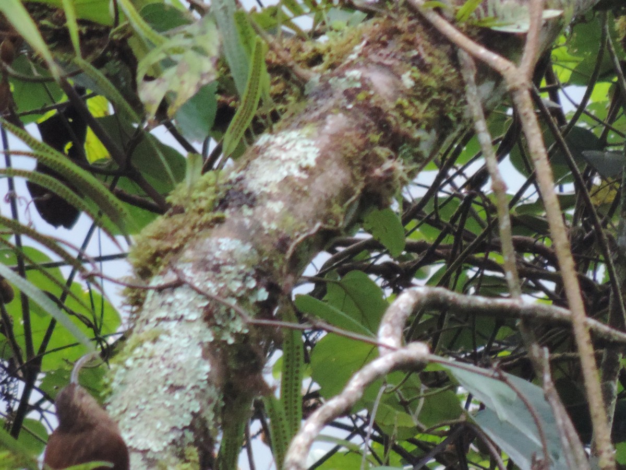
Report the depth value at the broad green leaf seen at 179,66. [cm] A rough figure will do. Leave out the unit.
72
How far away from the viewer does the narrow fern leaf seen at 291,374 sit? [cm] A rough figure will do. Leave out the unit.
76
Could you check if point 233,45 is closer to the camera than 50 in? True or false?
True.
